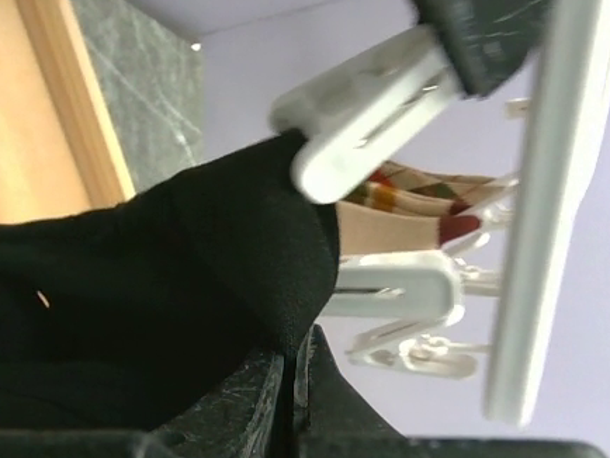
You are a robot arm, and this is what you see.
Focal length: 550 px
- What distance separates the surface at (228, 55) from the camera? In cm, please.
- It's roughly 77.1 cm from the lens.
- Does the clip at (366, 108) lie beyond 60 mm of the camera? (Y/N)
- Y
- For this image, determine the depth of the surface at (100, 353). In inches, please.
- Close to 6.5 in.
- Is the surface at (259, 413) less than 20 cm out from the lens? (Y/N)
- Y
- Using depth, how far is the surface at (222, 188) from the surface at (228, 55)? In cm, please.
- About 68.1 cm.
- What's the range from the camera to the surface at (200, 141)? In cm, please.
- That's 75.7 cm.
